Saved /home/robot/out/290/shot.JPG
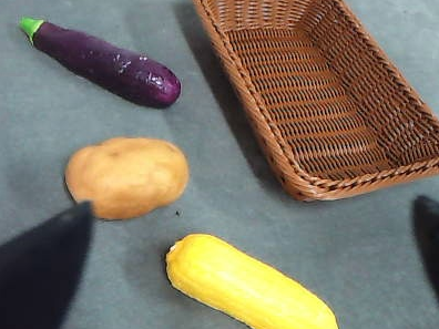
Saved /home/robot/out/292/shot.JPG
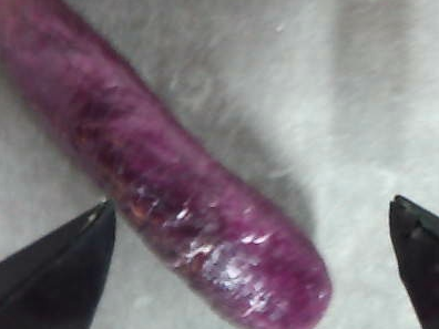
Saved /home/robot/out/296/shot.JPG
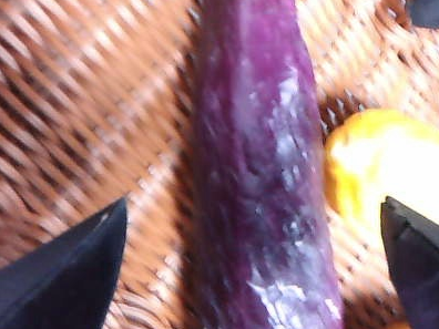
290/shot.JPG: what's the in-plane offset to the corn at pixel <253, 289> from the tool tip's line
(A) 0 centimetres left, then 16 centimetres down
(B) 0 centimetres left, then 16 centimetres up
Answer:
(A)
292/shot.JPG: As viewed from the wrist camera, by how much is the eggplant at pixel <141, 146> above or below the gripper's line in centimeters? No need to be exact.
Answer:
1 centimetre up
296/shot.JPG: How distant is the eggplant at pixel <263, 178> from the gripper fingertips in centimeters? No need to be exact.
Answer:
2 centimetres
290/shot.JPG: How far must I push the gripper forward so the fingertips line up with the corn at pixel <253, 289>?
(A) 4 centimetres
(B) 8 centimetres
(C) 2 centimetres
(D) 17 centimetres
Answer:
(D)
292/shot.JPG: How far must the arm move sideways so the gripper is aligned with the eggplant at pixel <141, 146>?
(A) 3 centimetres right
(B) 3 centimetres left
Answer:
(B)
